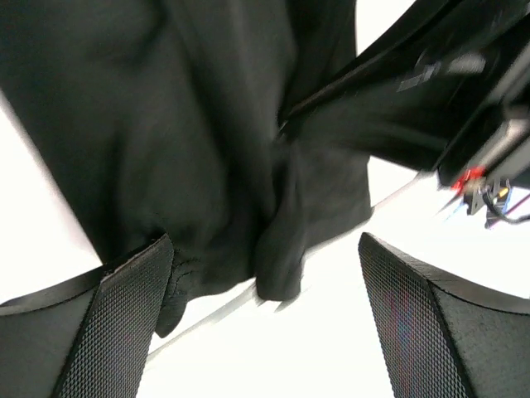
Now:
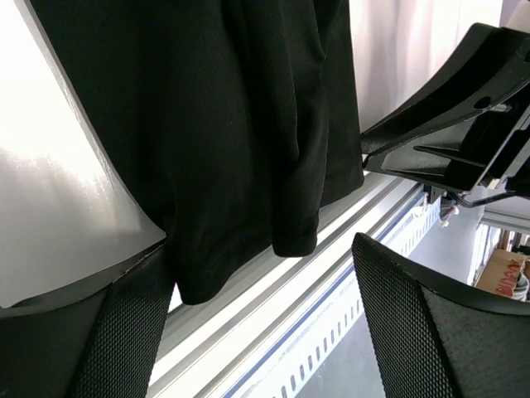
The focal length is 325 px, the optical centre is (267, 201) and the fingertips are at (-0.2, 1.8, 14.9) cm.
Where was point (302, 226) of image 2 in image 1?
[284, 272]
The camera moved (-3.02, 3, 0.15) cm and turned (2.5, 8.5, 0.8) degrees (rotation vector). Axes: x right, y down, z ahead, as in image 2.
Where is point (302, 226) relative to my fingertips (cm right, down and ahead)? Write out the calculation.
In image 1: (284, 272)
Lens distortion: small
Without the rotation = (284, 272) rotated by (-2.5, -8.5, -0.8) degrees = (237, 287)
Shift in x = 237 - 302 = -65 px
Pixels from centre = 237 - 267 = -30 px
Depth = (focal length · move right - pixels from centre · move ahead) / shift = (325 · (-3.02) - (-30) · 0.15) / (-65) = (-981.5 - (-4.5)) / (-65) = -977 / (-65) = 15.0 cm
Right of the camera = (x - centre x) · depth / focal length = (302 - 267) · 15.0 / 325 = 1.6 cm
Down from the camera = (y - centre y) · depth / focal length = (226 - 201) · 15.0 / 325 = 1.2 cm
From the fingertips = (right, down, depth) - fingertips = (1.6, 1.2, 15.0) - (-0.2, 1.8, 14.9) = (1.8, -0.6, 0.1) cm
Between the fingers? maybe
